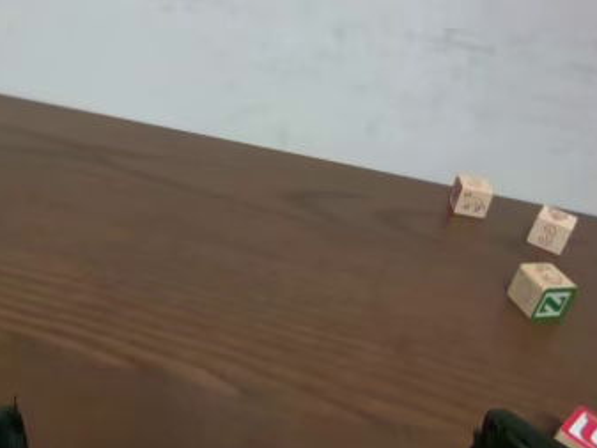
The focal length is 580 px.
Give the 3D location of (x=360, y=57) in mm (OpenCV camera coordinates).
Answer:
(57, -159, 557)

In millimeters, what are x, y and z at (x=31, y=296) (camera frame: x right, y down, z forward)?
(-171, 46, 353)

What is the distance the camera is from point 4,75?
0.602m

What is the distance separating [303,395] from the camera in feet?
1.077

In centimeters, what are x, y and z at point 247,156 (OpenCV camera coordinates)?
(-5.4, -6.9, 59.0)

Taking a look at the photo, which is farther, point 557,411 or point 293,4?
point 293,4

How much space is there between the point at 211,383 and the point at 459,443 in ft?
0.463

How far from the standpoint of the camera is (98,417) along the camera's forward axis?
0.286 meters

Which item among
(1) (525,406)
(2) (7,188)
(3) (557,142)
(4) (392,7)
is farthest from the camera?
(3) (557,142)

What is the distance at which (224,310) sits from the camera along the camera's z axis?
0.377m

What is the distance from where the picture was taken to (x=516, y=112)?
570 millimetres

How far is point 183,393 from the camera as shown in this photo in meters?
0.312

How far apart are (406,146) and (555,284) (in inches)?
8.77

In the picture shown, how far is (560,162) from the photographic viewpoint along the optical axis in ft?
1.935

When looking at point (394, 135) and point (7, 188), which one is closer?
point (7, 188)

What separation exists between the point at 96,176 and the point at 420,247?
0.950ft

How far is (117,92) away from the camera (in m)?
0.599

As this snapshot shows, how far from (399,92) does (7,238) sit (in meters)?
0.377

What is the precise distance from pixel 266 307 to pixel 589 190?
38.9 cm

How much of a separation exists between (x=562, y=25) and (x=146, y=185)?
39.5 centimetres

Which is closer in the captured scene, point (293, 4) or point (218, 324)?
point (218, 324)

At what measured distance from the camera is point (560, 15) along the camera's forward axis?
0.525 meters

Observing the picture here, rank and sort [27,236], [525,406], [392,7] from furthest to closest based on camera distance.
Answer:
[392,7]
[27,236]
[525,406]
